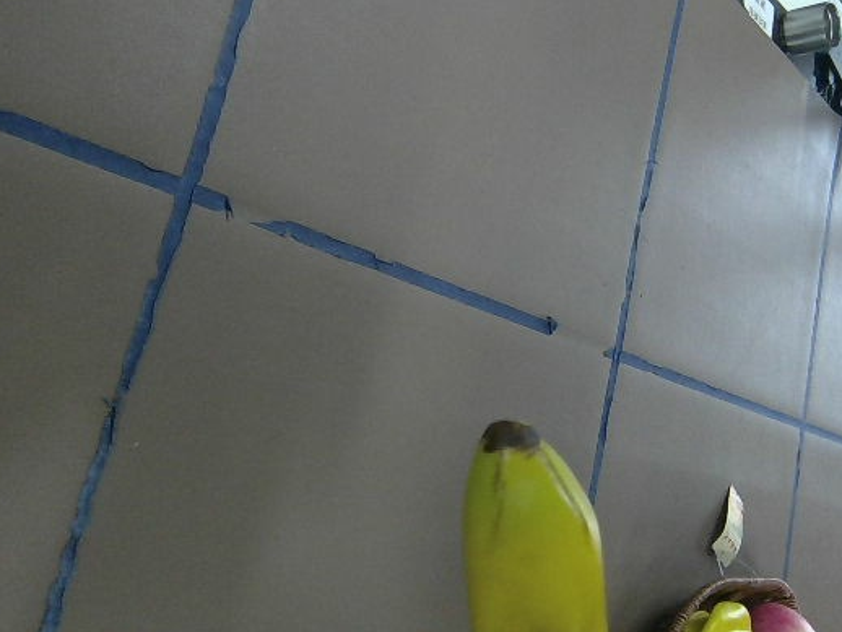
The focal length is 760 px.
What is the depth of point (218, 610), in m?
0.393
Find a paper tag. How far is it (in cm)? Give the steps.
Pixel: (725, 546)
Endpoints: (721, 564), (740, 498)
Size in the image = sqrt((740 - 721)**2 + (564 - 498)**2) = 69 px
Real size ~ 7.0 cm
Distance = focal length * real size / size in the image = 760 * 7.0 / 69 = 77.1 cm
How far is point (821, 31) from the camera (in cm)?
93.1
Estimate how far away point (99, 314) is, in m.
0.355
